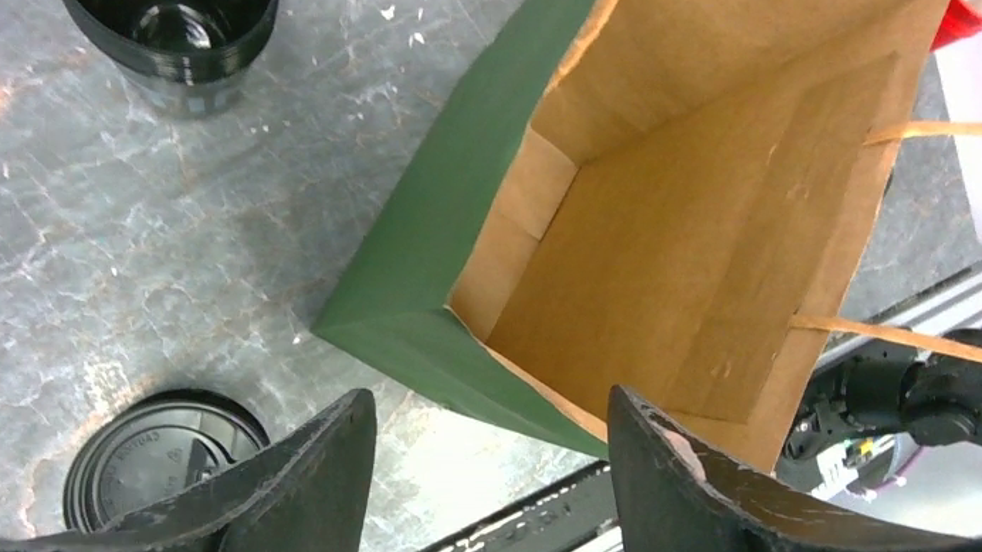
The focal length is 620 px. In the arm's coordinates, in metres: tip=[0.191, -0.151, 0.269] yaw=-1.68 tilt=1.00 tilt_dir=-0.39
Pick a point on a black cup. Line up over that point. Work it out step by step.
Black cup: at (183, 31)
Where the gripper would land: (327, 376)
Gap right in the picture ≈ -0.085 m
Gap up in the picture ≈ 0.194 m
Picture right, in the arm's axes = (cos(yaw), sin(yaw)) = (cos(-1.68), sin(-1.68)) = (-0.109, -0.994)
Picture up, in the arm's axes = (-sin(yaw), cos(yaw)) = (0.994, -0.109)
Move = gap right × picture right + gap up × picture up = -0.085 × (-0.109, -0.994) + 0.194 × (0.994, -0.109) = (0.202, 0.063) m
Goal = tip + move = (0.191, -0.151) + (0.202, 0.063) = (0.393, -0.088) m
Length of the move = √(0.202² + 0.063²) = 0.212 m
Lined up already (within 0.02 m)? 0.212 ≥ 0.02, so no
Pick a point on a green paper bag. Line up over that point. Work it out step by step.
Green paper bag: at (635, 202)
Where the gripper would land: (327, 376)
Gap right in the picture ≈ 0.147 m
Gap up in the picture ≈ 0.097 m
Picture right, in the arm's axes = (cos(yaw), sin(yaw)) = (cos(-1.68), sin(-1.68)) = (-0.109, -0.994)
Picture up, in the arm's axes = (-sin(yaw), cos(yaw)) = (0.994, -0.109)
Move = gap right × picture right + gap up × picture up = 0.147 × (-0.109, -0.994) + 0.097 × (0.994, -0.109) = (0.080, -0.157) m
Goal = tip + move = (0.191, -0.151) + (0.080, -0.157) = (0.271, -0.308) m
Length of the move = √(0.080² + (-0.157)²) = 0.176 m
Lined up already (within 0.02 m)? 0.176 ≥ 0.02, so no
